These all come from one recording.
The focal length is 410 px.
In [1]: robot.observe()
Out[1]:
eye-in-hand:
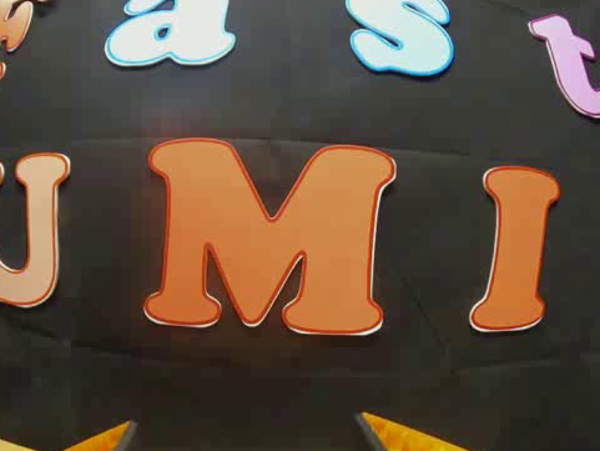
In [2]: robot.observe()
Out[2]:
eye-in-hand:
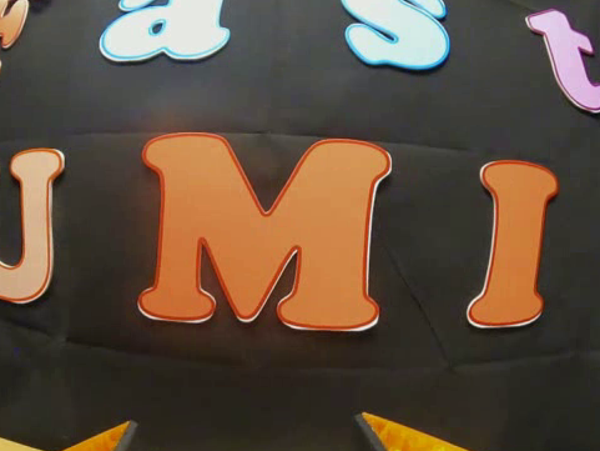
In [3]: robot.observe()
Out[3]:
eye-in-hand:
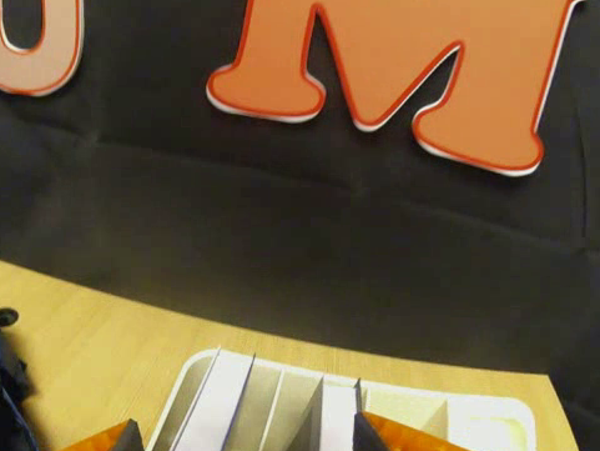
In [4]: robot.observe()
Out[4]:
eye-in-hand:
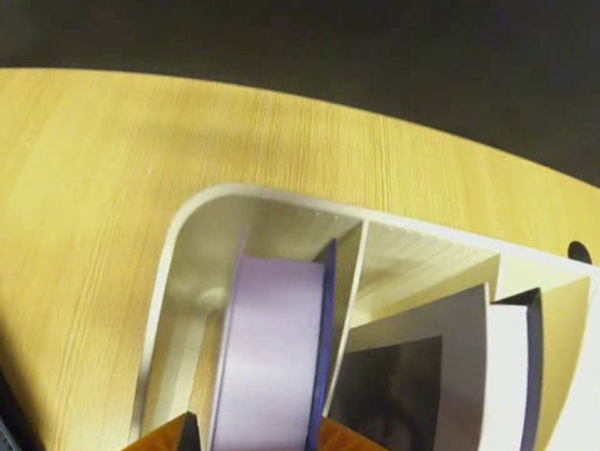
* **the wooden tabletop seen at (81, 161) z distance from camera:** 357 millimetres
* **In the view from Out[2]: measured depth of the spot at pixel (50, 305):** 590 millimetres
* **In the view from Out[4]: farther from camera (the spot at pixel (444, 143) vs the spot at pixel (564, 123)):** The spot at pixel (444, 143)
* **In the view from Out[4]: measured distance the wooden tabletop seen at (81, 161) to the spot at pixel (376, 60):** 316 millimetres
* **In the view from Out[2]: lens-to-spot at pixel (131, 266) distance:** 585 millimetres
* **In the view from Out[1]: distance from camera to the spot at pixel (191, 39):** 596 millimetres
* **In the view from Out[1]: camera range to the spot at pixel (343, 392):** 610 millimetres
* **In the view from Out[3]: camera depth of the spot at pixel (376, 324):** 600 millimetres
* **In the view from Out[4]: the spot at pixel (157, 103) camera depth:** 410 millimetres
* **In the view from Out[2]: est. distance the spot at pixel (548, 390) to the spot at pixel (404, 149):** 609 millimetres
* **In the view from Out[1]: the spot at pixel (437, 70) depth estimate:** 612 millimetres
